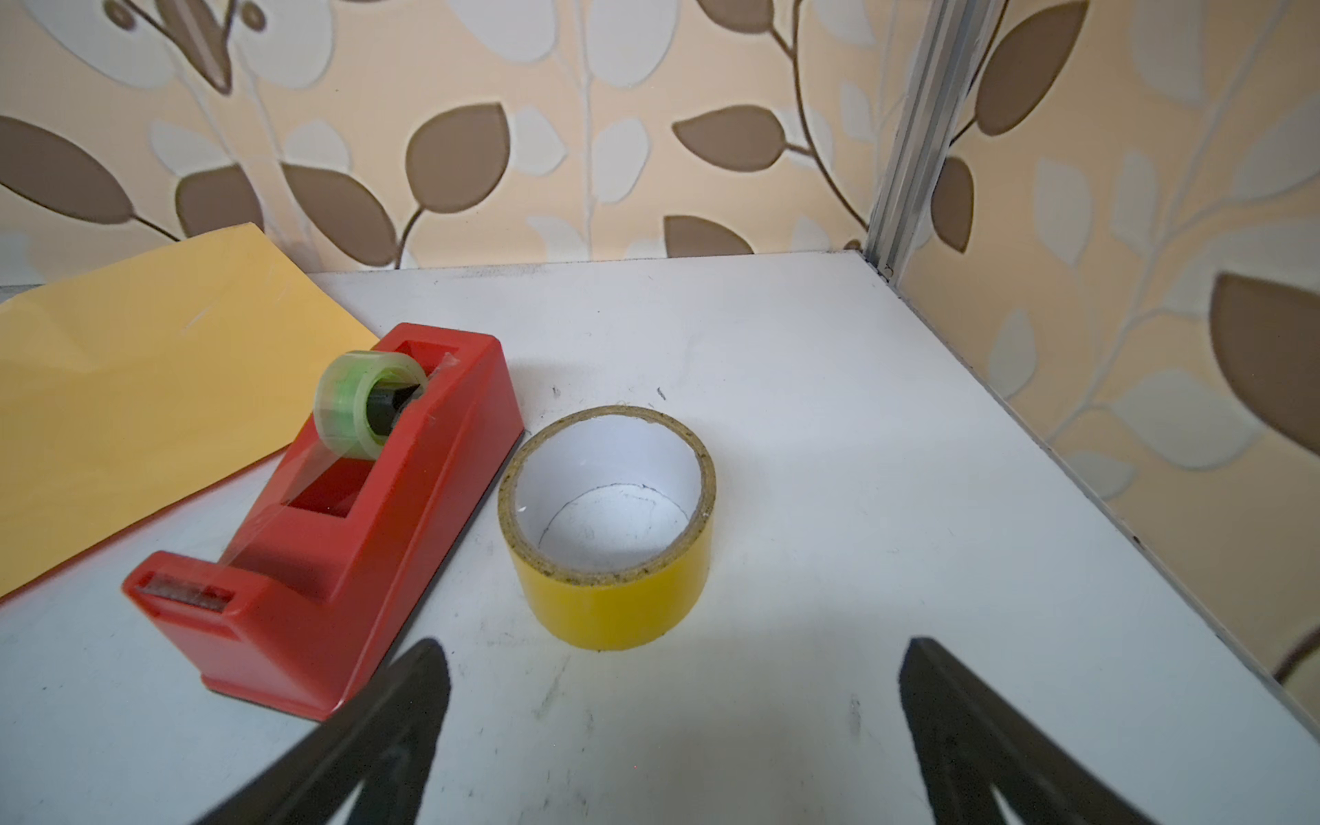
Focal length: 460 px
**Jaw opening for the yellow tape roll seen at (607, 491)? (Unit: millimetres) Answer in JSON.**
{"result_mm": 80}

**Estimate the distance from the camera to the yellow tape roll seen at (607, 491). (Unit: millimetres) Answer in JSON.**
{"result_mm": 246}

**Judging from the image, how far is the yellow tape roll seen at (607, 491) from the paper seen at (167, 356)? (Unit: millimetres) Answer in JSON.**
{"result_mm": 340}

